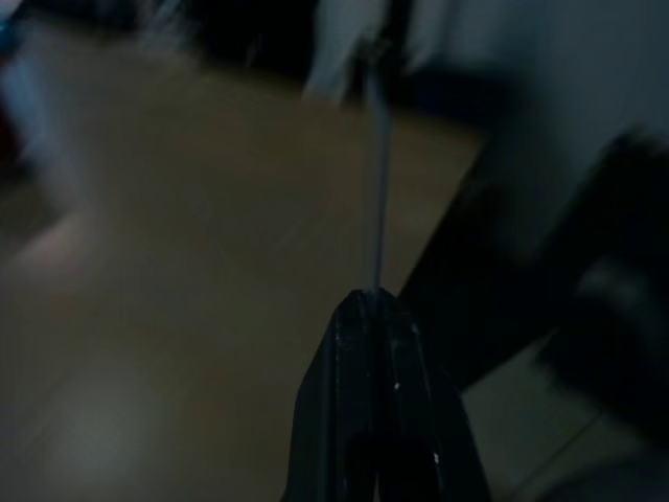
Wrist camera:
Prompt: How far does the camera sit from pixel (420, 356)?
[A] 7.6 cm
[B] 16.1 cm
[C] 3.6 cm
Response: A

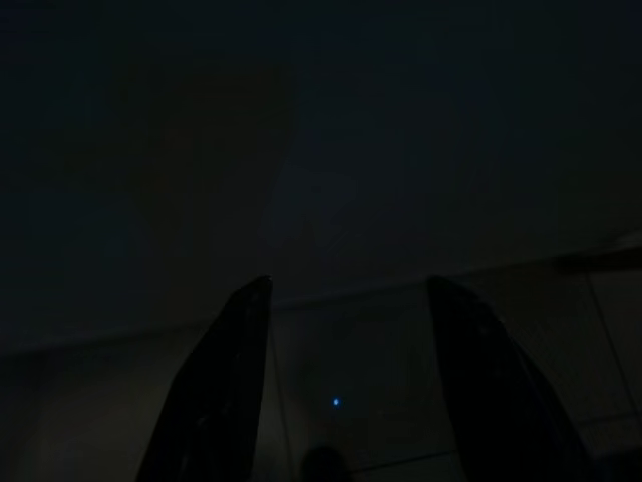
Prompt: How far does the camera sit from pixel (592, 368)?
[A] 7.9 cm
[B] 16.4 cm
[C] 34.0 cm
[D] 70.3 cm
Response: D

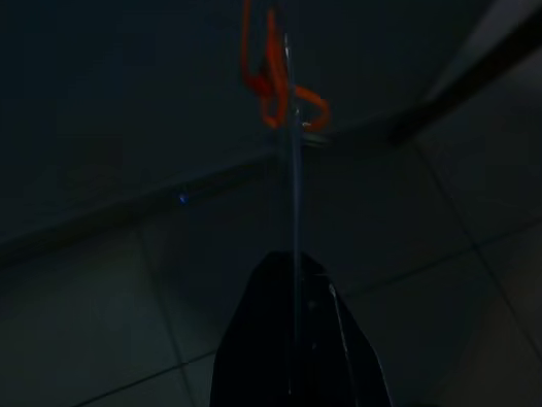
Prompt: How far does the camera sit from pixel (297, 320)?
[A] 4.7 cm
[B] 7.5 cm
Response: B

